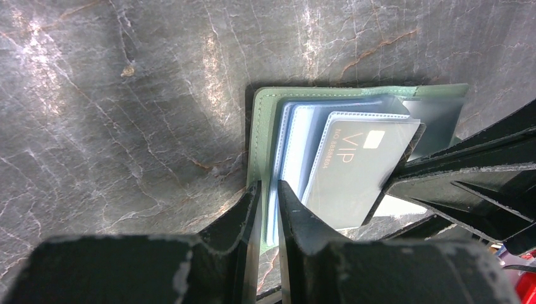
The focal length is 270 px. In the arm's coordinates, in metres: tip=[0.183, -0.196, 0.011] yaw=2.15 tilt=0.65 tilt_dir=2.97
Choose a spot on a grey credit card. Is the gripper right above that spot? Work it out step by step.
Grey credit card: pixel (365, 140)
Where the gripper would land: (267, 185)
Offset right in the picture ≈ 0.048 m
Offset up in the picture ≈ 0.025 m
Picture right, in the arm's axes = (cos(yaw), sin(yaw)) = (cos(2.15), sin(2.15)) = (-0.547, 0.837)
Picture up, in the arm's axes = (-sin(yaw), cos(yaw)) = (-0.837, -0.547)
Move = offset right × picture right + offset up × picture up = 0.048 × (-0.547, 0.837) + 0.025 × (-0.837, -0.547) = (-0.047, 0.027) m
Target = tip + move = (0.183, -0.196) + (-0.047, 0.027) = (0.136, -0.169) m
Distance to move = √((-0.047)² + 0.027²) = 0.054 m
Lined up (within 0.02 m)? 0.054 ≥ 0.02, so no
